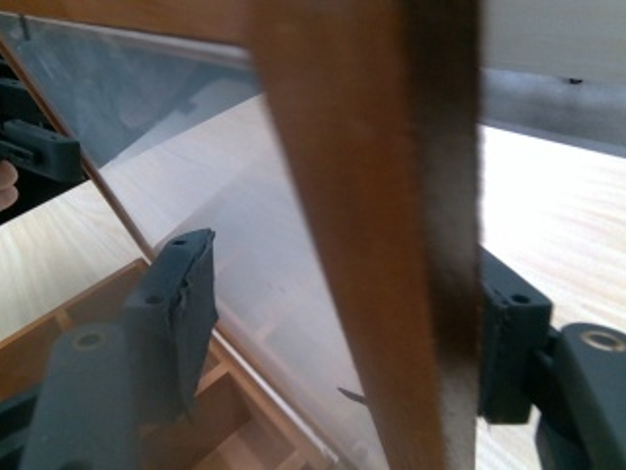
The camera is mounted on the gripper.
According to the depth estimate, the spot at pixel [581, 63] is 139cm from the camera.
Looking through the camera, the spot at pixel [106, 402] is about 5cm away.
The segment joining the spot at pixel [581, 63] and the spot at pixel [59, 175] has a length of 160cm.
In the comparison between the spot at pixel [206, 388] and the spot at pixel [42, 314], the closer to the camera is the spot at pixel [206, 388].
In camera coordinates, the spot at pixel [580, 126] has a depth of 160cm.
